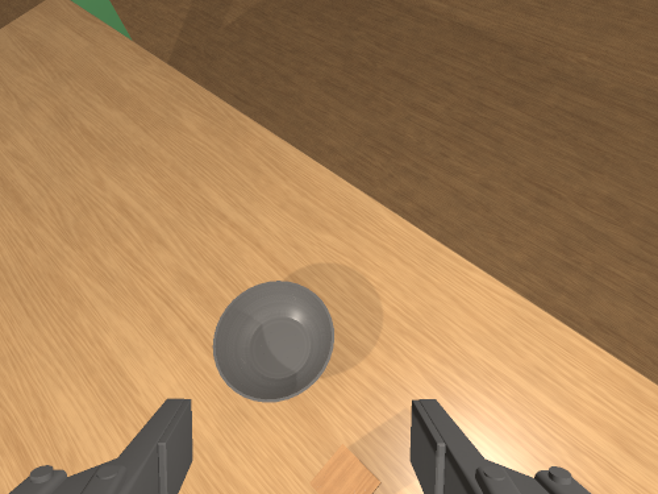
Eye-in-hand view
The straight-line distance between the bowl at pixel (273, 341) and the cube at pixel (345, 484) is 17.0 cm.
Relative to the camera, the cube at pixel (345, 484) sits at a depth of 37.2 cm.
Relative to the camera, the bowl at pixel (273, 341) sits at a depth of 48.6 cm.
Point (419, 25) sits 194.6 cm from the camera.
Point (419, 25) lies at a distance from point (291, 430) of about 196.4 cm.
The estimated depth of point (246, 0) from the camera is 223.1 cm.
